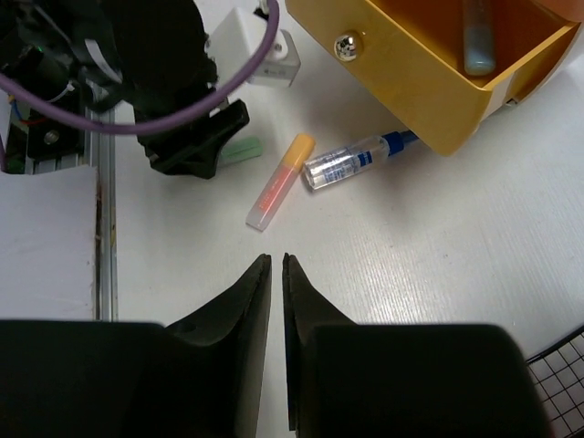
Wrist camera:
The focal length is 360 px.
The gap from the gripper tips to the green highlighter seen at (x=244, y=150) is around 28 centimeters.
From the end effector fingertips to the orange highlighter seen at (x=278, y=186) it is 24 centimeters.
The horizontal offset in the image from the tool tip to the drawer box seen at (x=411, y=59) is 9 centimeters right.
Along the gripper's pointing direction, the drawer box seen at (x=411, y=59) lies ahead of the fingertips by 16 centimeters.
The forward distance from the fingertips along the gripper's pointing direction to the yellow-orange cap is 23 centimeters.
